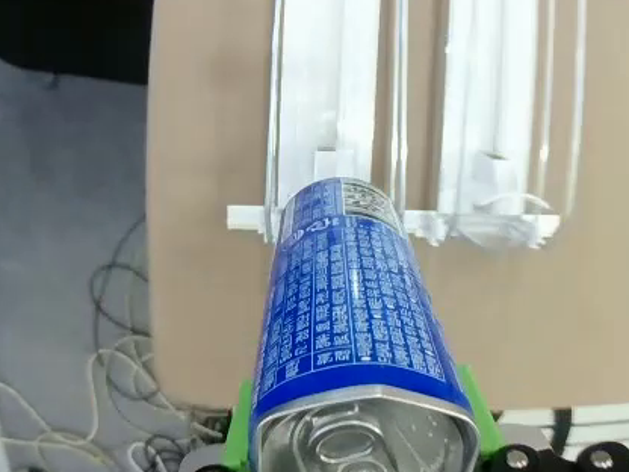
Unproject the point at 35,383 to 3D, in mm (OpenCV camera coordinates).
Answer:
(-814, 419, 1408)

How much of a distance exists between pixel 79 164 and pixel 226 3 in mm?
1061

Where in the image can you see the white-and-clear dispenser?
(457, 88)

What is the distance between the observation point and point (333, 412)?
0.11m

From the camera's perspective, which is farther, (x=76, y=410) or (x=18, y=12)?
(x=76, y=410)

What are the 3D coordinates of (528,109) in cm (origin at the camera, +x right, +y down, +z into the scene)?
(15.6, -9.4, 37.3)

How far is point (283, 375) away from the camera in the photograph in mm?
108

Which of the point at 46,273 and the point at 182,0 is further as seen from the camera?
the point at 46,273

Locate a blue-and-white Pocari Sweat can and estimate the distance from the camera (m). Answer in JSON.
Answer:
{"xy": [360, 312], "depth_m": 0.121}

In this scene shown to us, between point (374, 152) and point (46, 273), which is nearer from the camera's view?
point (374, 152)

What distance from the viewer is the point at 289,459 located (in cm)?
10.5

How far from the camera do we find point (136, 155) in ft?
4.19

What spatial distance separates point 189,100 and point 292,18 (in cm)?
9.2

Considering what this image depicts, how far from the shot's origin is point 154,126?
381 mm

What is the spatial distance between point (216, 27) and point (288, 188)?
0.13m

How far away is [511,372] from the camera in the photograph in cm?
42.9

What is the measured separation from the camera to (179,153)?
385 millimetres

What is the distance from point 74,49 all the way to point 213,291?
647 millimetres

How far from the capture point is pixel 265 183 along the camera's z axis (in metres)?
0.39
